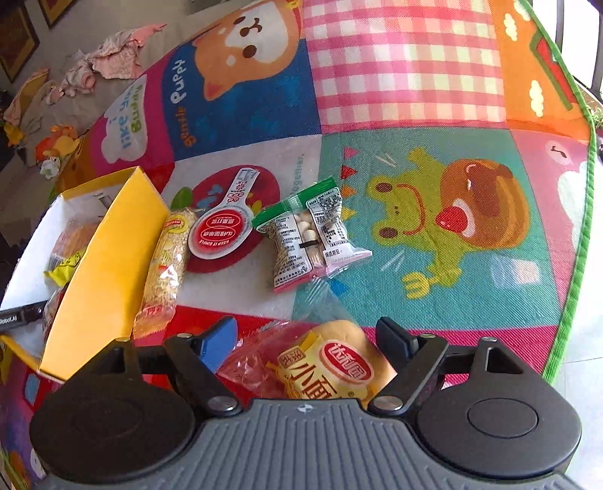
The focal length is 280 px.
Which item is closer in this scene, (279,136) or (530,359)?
(530,359)

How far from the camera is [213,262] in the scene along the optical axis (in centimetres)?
22.9

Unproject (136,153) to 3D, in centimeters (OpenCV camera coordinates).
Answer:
(-25.0, -15.0, 34.2)

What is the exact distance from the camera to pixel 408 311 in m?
0.170

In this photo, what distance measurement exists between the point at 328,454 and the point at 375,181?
22.2 centimetres

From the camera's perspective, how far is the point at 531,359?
127 millimetres

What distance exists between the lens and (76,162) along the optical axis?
15.13 inches

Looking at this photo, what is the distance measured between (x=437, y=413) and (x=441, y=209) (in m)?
0.186

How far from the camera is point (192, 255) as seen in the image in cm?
23.9

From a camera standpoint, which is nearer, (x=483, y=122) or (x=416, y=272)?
(x=416, y=272)

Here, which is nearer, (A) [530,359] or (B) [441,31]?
(A) [530,359]

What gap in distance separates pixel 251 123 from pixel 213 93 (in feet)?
0.209

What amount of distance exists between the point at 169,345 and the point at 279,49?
0.941 feet

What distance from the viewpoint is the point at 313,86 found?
0.247m

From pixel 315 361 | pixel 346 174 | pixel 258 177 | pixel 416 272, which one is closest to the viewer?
pixel 315 361

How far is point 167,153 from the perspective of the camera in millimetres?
330

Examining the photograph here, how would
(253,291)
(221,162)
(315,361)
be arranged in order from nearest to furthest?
(315,361)
(253,291)
(221,162)

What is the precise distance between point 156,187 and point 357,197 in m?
0.260

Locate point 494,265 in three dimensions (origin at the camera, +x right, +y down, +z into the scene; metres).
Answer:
(0.135, 0.008, 0.169)

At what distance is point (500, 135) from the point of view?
0.211 meters

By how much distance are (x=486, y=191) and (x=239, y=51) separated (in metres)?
0.287

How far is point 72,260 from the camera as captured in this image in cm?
17.3

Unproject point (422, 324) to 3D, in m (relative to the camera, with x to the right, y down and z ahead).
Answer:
(0.074, 0.044, 0.163)
